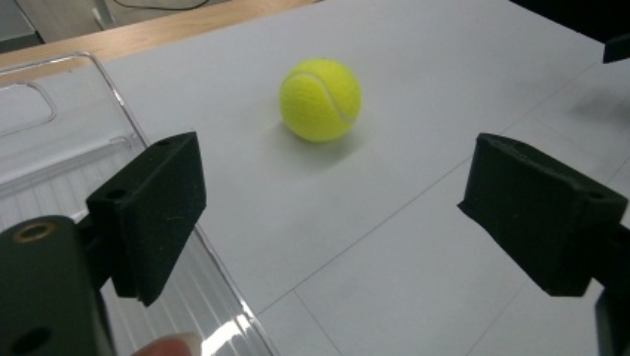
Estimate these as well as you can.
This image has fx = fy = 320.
Prompt: Looking at the tennis ball, how wide is it?
A: 4.0 in B: 10.5 in C: 6.4 in D: 2.4 in
Response: D

Prompt: depth from camera for the tennis ball
A: 9.2 in B: 5.8 in
Response: A

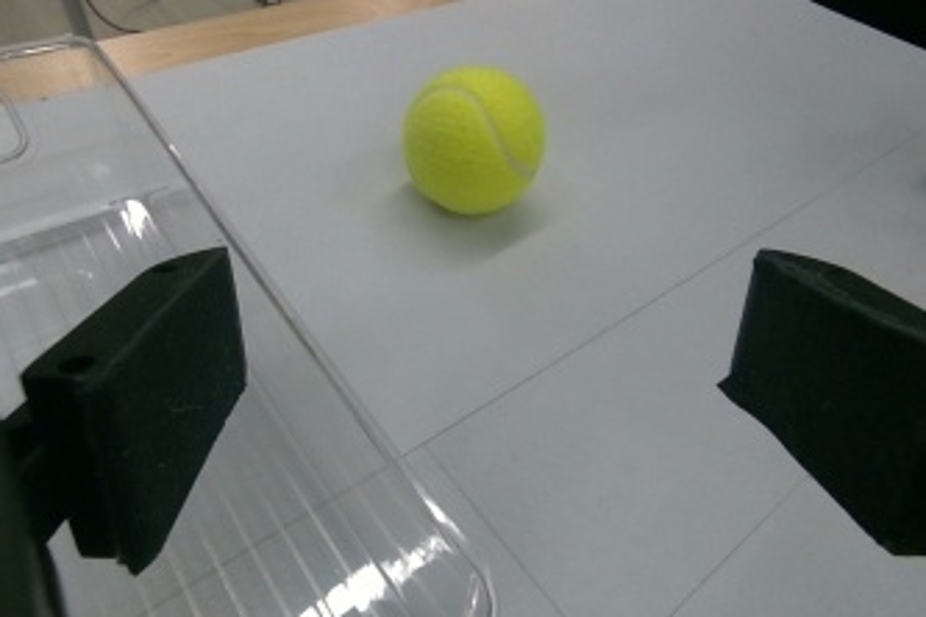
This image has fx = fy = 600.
Prompt: depth from camera for the tennis ball
A: 10.1 in B: 5.1 in
Response: A

